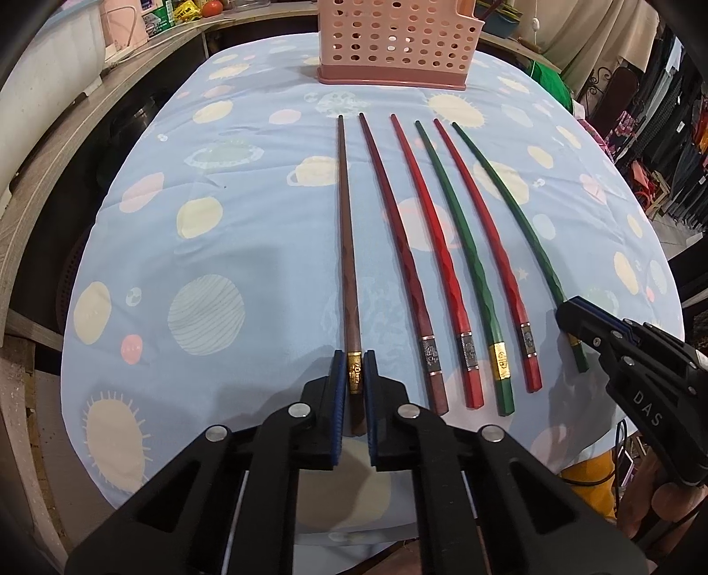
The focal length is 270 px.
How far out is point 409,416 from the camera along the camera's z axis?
0.075 m

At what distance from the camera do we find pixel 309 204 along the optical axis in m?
0.166

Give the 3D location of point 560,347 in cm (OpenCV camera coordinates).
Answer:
(13.3, 3.9, 13.5)

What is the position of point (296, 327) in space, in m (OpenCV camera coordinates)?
(-0.029, 0.020, 0.134)

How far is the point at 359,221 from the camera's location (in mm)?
162

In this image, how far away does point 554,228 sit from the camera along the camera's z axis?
0.175m

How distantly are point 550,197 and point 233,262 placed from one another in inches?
10.24

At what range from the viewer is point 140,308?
13.1cm

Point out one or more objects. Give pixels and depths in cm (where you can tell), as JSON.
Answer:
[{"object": "pink perforated utensil basket", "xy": [393, 42]}, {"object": "dark red chopstick", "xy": [402, 247], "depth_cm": 15.5}, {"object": "brown chopstick", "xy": [346, 230], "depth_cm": 15.9}, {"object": "blue planet-print tablecloth", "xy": [248, 220], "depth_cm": 15.9}]

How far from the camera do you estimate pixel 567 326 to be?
0.434 ft

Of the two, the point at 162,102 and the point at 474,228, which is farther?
the point at 162,102

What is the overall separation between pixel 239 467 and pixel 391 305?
105 mm

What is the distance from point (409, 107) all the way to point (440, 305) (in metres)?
0.206

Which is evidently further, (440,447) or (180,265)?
(180,265)

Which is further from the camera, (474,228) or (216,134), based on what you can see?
(216,134)

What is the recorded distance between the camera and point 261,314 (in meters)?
0.136

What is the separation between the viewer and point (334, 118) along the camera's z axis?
0.209 meters

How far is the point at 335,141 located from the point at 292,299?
13.5cm
